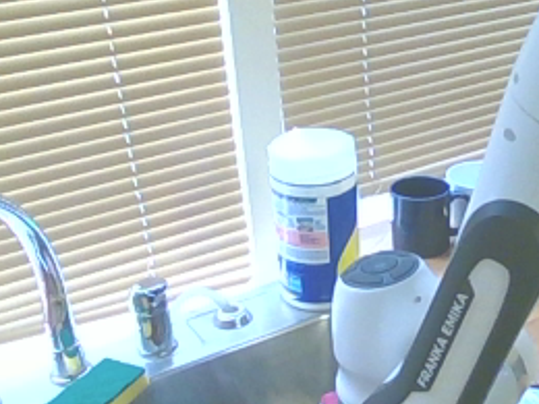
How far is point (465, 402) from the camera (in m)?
0.562
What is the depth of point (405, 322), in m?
0.682
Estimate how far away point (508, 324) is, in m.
0.533
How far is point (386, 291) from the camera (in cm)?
67.2
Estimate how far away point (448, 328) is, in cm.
55.1
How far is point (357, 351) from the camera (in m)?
0.695
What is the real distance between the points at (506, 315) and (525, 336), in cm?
16.4
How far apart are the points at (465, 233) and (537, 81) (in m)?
0.107
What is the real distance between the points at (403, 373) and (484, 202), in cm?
14.1
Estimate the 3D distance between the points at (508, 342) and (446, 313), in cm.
4.5
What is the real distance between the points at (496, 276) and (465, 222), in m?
0.043
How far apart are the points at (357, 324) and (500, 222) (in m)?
0.209
